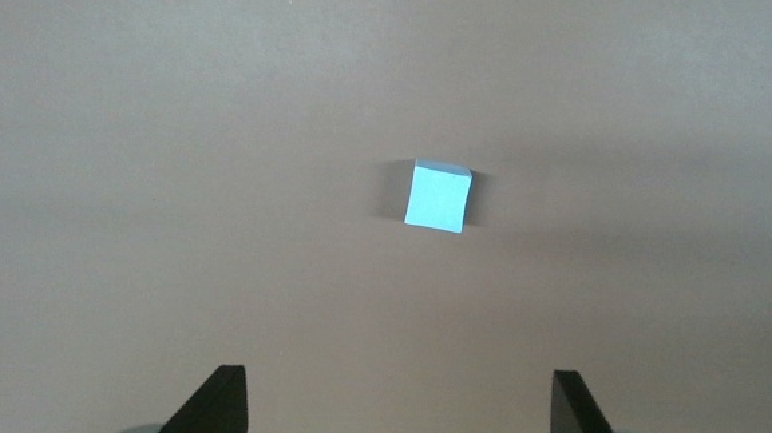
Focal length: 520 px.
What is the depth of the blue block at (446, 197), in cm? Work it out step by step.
True size ≈ 5.7 cm
Edge pixels: (411, 190), (466, 201)
Size in the image = √((466 - 411)² + (201 - 190)²) = 56 px
Depth = focal length · true size / size in the image = 520 · 5.7 / 56 = 52.9 cm
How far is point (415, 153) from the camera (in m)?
0.577
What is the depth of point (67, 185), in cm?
58.6
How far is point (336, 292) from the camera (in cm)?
61.2
